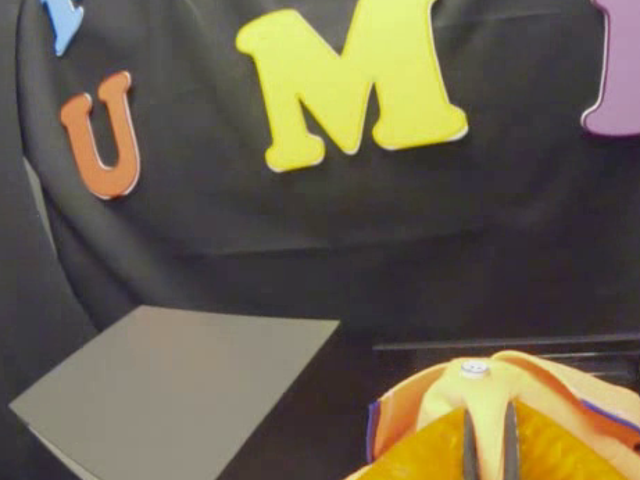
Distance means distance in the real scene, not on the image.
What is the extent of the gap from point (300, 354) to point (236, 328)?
12.7 cm

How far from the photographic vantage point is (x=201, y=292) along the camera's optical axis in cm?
103.0

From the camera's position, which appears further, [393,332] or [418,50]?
[393,332]

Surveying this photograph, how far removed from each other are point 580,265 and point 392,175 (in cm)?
37.1

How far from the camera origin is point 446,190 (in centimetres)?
70.2

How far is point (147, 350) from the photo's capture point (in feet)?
1.751

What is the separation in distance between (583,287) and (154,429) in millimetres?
714

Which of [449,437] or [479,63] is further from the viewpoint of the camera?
[479,63]

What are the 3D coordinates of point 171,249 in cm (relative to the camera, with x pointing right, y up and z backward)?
(-35.9, -2.5, -101.3)

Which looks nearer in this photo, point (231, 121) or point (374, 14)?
point (374, 14)

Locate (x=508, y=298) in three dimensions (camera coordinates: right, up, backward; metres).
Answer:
(0.336, -0.126, -0.752)

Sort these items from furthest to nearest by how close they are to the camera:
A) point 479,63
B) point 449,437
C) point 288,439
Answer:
point 479,63, point 288,439, point 449,437

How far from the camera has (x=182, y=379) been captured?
1.470 feet

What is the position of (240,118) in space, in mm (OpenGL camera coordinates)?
(-159, 245, -789)

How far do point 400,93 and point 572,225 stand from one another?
0.375m

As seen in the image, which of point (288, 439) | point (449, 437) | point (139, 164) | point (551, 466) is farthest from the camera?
point (139, 164)

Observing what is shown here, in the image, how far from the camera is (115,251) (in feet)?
3.638

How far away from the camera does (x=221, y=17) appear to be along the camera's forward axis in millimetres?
717

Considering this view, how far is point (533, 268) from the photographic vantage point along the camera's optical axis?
2.318 feet

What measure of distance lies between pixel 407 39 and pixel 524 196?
34.2 cm

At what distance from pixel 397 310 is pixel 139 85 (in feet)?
2.534

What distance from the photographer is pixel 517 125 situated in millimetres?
607

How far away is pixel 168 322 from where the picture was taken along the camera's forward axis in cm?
60.9
